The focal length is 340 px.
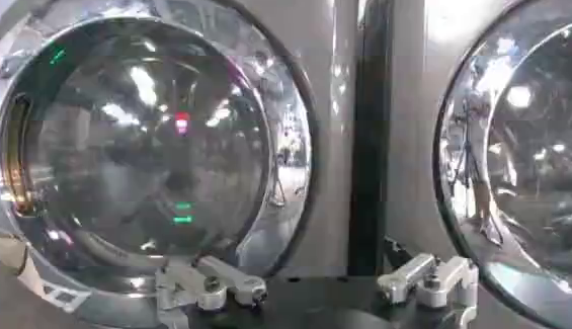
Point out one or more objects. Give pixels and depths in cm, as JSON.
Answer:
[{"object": "dryer door", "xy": [141, 147], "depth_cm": 58.9}]

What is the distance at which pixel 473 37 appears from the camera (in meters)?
0.518

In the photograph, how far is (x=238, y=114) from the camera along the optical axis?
0.572m

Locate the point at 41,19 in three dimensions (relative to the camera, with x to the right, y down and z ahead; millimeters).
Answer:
(-385, -227, 536)

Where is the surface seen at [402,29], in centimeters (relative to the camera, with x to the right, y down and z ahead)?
(19.2, -22.1, 54.6)

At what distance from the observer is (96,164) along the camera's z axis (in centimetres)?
59.7

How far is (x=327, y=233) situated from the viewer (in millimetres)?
580

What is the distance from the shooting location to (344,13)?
564mm

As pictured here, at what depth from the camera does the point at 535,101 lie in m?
0.522

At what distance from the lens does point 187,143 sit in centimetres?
58.4

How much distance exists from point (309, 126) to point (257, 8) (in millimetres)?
210

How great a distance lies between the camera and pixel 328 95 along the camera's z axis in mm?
569

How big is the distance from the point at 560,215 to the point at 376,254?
319 mm

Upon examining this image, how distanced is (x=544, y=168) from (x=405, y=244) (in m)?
0.263

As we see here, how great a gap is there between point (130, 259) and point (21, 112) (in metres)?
0.303
